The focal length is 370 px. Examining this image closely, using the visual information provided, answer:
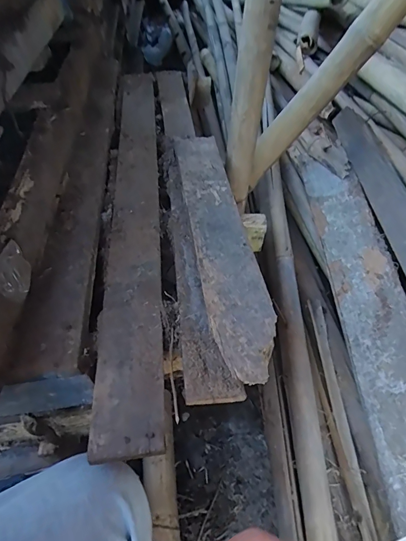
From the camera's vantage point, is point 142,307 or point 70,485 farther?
point 142,307

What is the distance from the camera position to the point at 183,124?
84.5cm

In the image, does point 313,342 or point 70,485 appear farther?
point 313,342

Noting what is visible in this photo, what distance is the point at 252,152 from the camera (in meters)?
0.815

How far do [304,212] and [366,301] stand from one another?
1.019 ft

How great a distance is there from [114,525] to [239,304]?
276 millimetres

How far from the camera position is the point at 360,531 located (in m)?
0.561

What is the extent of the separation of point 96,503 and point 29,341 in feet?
0.640

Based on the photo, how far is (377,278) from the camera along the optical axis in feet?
2.299

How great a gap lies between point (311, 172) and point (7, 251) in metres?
0.737

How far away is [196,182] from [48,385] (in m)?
0.414

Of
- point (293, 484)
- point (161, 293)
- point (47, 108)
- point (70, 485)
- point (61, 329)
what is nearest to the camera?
point (70, 485)

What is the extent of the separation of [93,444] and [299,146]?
3.255 ft

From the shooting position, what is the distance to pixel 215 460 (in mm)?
809

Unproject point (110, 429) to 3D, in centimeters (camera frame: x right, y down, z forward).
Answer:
(-9.7, 16.7, 38.9)

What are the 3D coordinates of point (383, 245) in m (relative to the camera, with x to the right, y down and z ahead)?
(0.353, -0.048, 0.724)

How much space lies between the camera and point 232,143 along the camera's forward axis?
781mm

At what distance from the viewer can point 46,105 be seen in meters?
0.664

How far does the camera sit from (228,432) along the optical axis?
83.6cm

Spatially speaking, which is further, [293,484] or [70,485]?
[293,484]

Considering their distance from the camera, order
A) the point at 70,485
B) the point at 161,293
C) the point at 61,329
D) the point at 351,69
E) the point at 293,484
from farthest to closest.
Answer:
the point at 351,69, the point at 293,484, the point at 161,293, the point at 61,329, the point at 70,485

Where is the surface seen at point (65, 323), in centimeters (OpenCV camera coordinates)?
(-17.2, 6.7, 46.5)

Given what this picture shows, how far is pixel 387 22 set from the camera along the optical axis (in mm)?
690
